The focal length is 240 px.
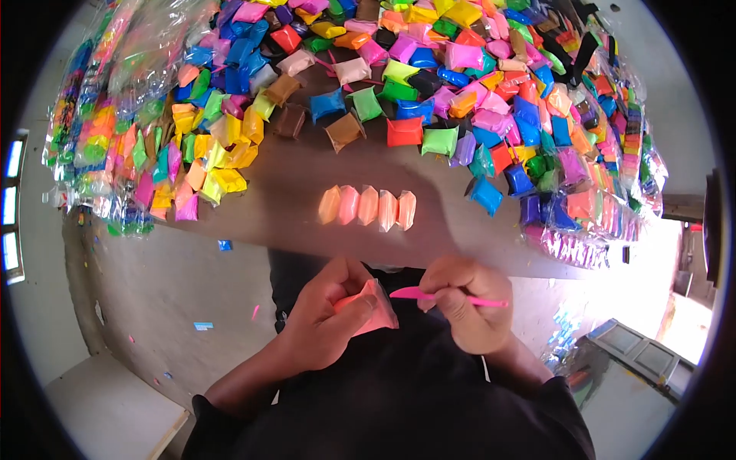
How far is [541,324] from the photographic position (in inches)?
42.46

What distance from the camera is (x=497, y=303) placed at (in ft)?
0.563

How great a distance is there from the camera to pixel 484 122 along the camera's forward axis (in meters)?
0.320

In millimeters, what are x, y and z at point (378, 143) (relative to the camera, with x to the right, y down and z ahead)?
(24, -134, 353)

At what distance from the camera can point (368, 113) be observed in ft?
1.077

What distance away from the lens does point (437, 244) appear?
0.371 m

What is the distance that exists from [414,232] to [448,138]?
157 mm

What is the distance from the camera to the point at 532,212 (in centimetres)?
34.3

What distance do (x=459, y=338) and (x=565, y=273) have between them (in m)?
0.419

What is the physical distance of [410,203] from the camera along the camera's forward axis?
0.313 metres

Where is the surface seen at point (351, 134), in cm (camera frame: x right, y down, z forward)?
(-1.8, -14.2, 33.4)

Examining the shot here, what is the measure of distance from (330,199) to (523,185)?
32.0cm

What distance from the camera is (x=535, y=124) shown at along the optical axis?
11.87 inches

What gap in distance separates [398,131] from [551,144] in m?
0.300

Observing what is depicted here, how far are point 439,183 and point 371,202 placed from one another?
0.127 meters

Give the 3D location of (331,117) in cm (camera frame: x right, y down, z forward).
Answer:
(-4.9, -17.5, 34.1)

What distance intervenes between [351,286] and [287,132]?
0.255 metres

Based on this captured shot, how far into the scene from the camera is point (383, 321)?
0.218 m
